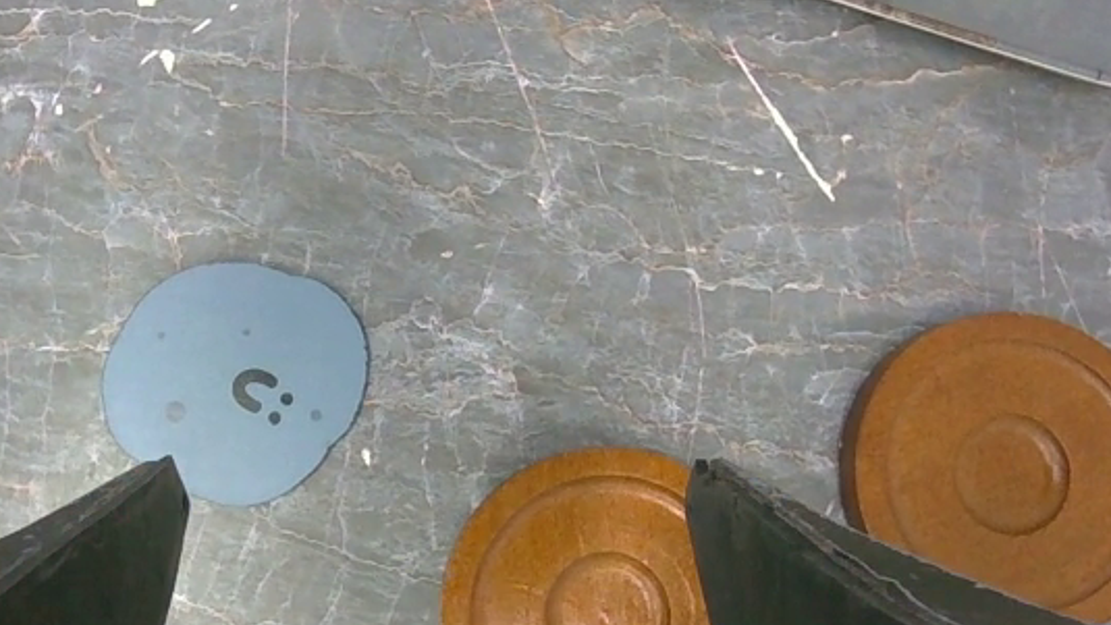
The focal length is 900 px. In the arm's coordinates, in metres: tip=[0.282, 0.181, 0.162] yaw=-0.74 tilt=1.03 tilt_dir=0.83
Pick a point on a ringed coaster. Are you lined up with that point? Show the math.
Ringed coaster: at (605, 615)
Spot straight below the gripper: (432, 492)
Error right in the picture ≈ 0.056 m
Error up in the picture ≈ -0.040 m
Picture right, in the arm's axes = (cos(yaw), sin(yaw)) = (cos(-0.74), sin(-0.74)) = (0.738, -0.674)
Picture up, in the arm's axes = (-sin(yaw), cos(yaw)) = (0.674, 0.738)
Move = error right × picture right + error up × picture up = 0.056 × (0.738, -0.674) + (-0.040) × (0.674, 0.738) = (0.014, -0.067) m
Target = tip + move = (0.282, 0.181) + (0.014, -0.067) = (0.296, 0.114) m
Length of the move = √(0.014² + (-0.067)²) = 0.068 m
Lined up (within 0.02 m)? 0.068 ≥ 0.02, so no
